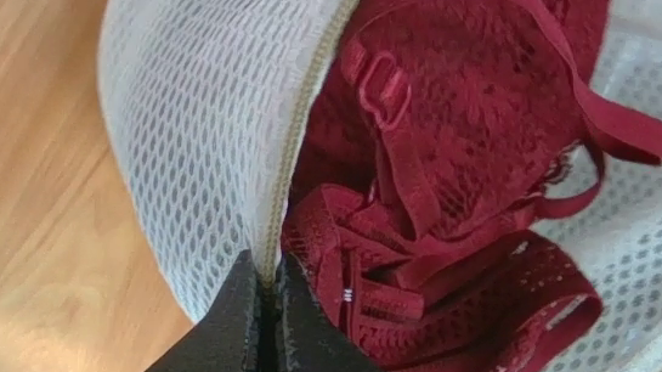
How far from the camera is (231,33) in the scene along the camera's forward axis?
153mm

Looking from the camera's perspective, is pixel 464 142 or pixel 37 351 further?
pixel 37 351

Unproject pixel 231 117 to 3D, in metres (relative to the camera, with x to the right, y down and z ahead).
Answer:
(-0.018, -0.012, 0.142)

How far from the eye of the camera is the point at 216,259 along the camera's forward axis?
145 mm

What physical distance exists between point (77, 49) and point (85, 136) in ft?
0.109

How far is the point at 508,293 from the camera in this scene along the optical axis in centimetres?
19.2

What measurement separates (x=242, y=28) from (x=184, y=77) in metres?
0.019

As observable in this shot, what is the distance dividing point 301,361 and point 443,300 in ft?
0.340

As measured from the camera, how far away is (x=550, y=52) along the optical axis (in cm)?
18.2

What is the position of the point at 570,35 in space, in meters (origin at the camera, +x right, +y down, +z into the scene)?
(0.056, -0.035, 0.188)

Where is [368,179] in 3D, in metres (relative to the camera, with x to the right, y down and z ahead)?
(0.008, -0.002, 0.179)

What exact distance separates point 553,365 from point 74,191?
0.613 ft

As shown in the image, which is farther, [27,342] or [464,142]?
[27,342]

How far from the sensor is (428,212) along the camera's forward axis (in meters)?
0.182

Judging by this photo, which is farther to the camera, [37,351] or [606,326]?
[37,351]

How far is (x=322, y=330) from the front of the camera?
0.104 metres

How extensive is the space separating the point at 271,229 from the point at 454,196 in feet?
0.235

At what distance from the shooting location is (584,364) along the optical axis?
19.8 centimetres

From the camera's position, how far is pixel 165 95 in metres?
0.166

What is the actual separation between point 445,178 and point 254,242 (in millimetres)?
67

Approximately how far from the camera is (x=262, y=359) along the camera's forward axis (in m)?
0.105
